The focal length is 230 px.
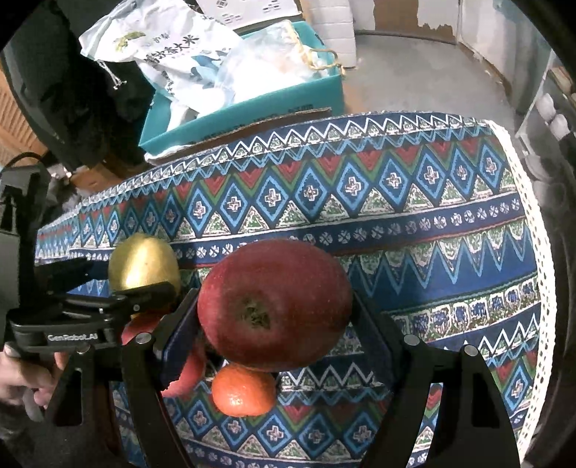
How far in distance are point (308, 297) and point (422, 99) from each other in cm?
93.7

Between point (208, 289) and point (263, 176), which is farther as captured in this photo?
point (263, 176)

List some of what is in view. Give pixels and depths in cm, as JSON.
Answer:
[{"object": "pear", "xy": [142, 261], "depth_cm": 15.1}, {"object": "red apple", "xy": [274, 302], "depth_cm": 7.9}, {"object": "orange", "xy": [244, 390], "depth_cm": 12.2}]

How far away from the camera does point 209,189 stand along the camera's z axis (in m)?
0.21

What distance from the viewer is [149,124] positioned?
337 millimetres

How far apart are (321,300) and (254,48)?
360 millimetres

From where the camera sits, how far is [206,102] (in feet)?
1.09

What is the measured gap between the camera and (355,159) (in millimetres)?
186

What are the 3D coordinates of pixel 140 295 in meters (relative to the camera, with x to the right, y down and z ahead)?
(-0.103, 0.044, 0.132)

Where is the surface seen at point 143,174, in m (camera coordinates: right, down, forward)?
(-0.185, -0.077, 0.243)

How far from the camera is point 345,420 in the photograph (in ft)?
0.42

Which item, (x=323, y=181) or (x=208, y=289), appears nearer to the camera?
(x=208, y=289)

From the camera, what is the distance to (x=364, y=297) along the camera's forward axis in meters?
0.10

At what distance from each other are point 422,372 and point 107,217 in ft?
1.15

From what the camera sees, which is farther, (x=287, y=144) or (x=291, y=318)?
(x=287, y=144)

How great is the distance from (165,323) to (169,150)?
347mm

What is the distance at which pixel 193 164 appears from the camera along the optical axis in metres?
0.22

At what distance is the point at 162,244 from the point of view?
168 mm
